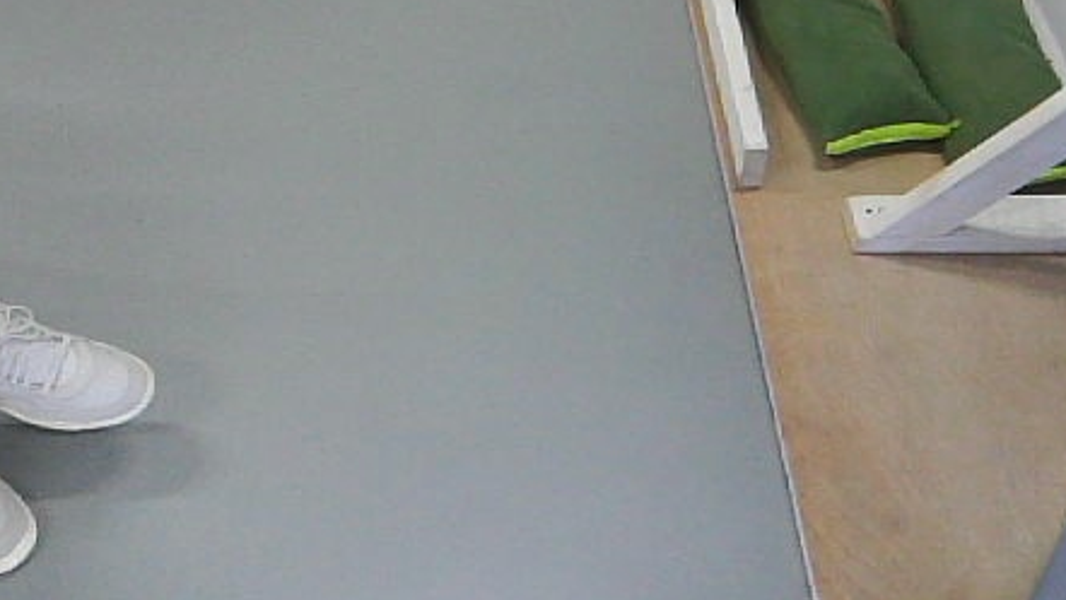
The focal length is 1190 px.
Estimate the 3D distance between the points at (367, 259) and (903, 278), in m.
0.738
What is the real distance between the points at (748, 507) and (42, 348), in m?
0.840
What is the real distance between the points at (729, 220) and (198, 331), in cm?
75.3
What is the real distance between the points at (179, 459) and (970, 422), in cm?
98.7
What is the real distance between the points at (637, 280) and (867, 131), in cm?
42.2
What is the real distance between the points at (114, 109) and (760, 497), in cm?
114.8
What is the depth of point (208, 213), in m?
1.718
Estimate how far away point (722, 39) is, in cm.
184.4
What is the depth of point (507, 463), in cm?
146.8
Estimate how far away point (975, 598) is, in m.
1.323
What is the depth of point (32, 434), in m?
1.496
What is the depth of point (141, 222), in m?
1.707
